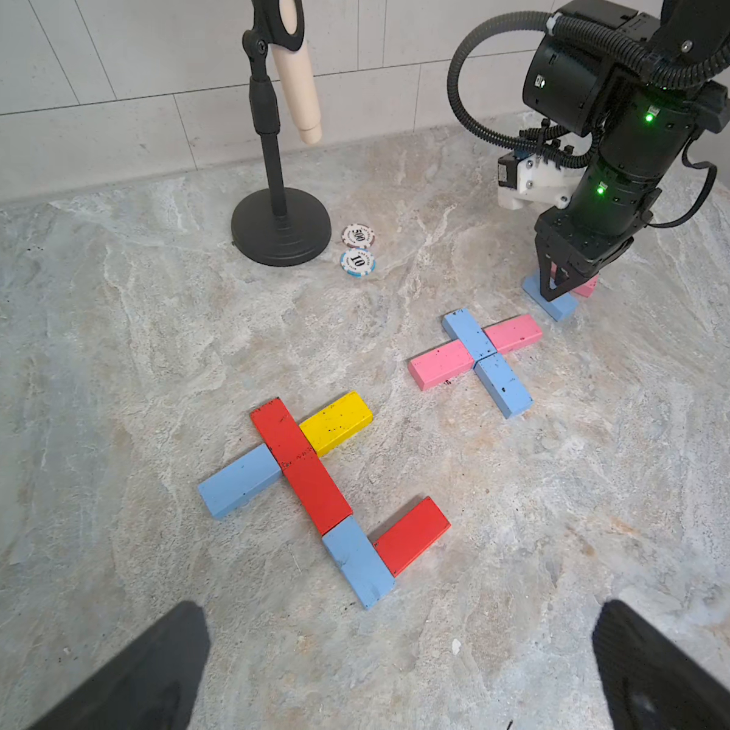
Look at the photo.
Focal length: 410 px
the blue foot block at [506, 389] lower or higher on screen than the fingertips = higher
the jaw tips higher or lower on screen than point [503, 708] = higher
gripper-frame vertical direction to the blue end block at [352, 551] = down
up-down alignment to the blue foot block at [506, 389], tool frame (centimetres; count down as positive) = 10.1
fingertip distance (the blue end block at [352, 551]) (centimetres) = 23.3
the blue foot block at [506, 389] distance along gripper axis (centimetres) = 29.5
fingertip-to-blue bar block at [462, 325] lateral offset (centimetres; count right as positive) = 6.3
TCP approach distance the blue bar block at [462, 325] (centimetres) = 34.9
